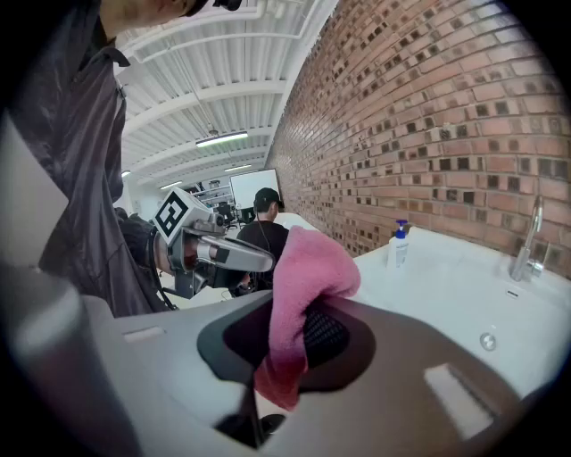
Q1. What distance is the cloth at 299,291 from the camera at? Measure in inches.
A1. About 2.8 inches.

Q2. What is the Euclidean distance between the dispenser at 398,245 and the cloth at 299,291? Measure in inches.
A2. About 17.6 inches.

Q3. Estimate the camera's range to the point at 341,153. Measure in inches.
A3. About 38.1 inches.

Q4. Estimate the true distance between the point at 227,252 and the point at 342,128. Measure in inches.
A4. About 45.8 inches.

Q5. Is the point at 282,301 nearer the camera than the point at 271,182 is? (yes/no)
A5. Yes.

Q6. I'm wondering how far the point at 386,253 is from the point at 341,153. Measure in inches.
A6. About 34.0 inches.

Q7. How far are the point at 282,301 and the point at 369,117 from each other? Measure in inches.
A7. About 39.2 inches.

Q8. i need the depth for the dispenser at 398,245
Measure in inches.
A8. About 13.9 inches.

